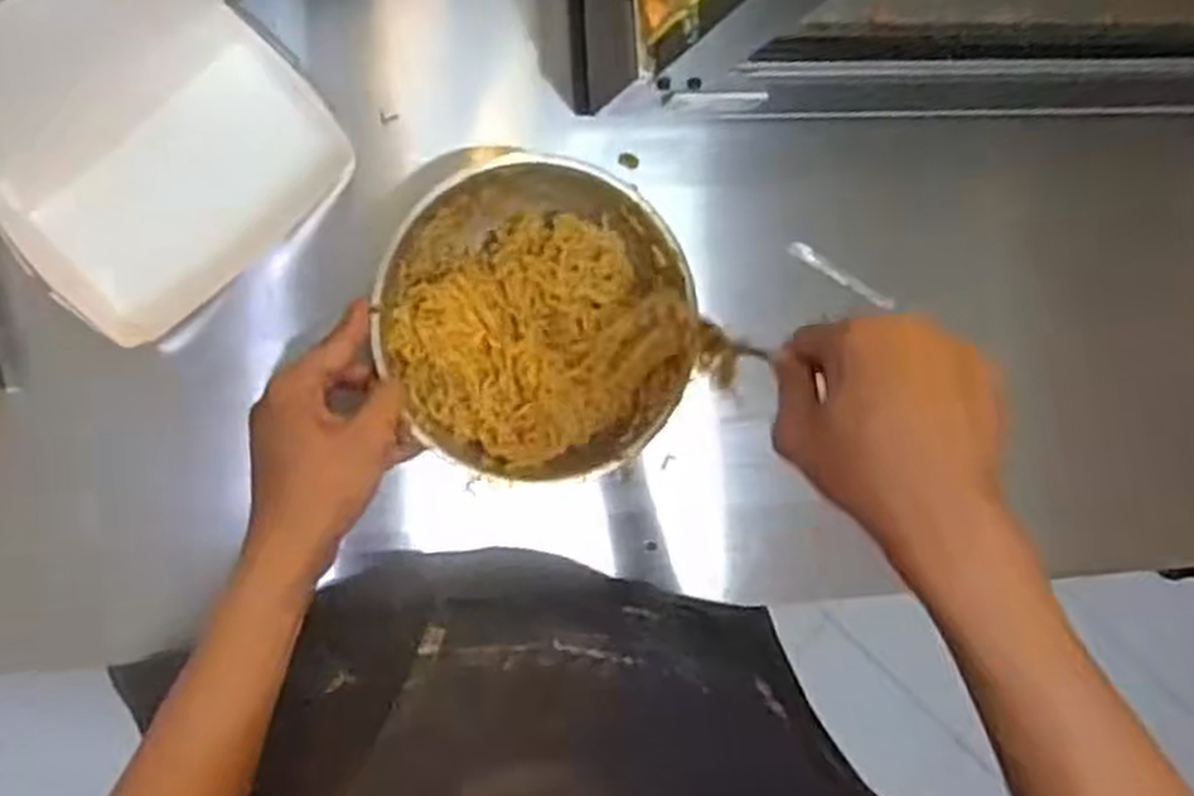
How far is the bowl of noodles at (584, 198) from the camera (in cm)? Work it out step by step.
Opposite edges: (533, 153), (533, 482)
Real span ≈ 20.2 cm
Span in pixels = 482 − 153 = 329 px
Focal length ≈ 1000 px
Distance from the camera = focal length × real span ÷ span in pixels = 1000 × 20.2 ÷ 329 = 61.4 cm
